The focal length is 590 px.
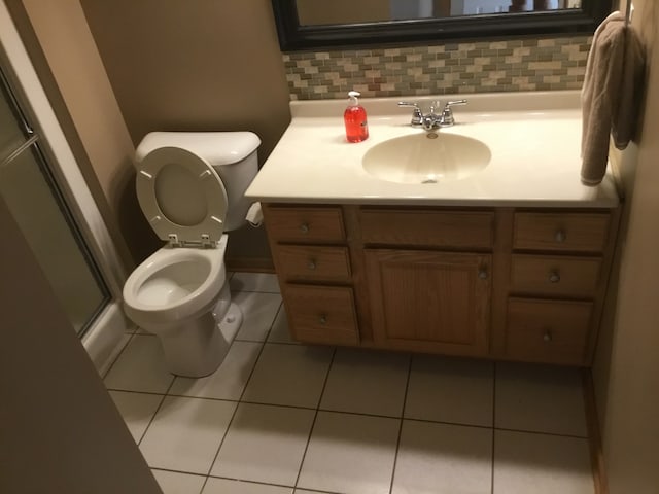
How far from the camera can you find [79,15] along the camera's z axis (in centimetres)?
202

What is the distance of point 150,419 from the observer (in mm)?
2029

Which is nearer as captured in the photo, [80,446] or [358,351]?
[80,446]

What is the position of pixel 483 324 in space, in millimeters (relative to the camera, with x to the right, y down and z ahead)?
(465, 235, 1795)

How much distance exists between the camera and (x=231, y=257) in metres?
2.60

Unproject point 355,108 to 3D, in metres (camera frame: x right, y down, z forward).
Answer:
(0.08, -0.43, 1.83)

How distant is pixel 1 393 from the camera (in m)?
0.72

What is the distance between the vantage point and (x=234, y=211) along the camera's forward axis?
2.13m

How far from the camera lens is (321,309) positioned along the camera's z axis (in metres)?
1.93

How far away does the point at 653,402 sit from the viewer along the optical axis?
1111 mm

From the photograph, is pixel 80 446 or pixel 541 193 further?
pixel 541 193

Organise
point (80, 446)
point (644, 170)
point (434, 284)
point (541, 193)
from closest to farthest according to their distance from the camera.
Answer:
point (80, 446) → point (644, 170) → point (541, 193) → point (434, 284)

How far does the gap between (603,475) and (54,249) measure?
6.15 feet

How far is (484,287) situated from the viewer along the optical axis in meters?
1.70

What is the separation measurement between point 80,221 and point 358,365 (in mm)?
1129

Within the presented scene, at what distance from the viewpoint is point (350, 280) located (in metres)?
1.83

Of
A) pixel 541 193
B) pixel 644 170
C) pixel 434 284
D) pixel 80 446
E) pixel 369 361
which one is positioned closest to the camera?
pixel 80 446

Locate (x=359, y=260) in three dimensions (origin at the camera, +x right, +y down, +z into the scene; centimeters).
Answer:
(9, 4, 177)

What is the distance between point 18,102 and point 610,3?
1.80 m

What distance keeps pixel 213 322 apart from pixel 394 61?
3.62ft

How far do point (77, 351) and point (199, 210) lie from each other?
131cm

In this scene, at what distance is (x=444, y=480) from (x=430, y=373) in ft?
1.30
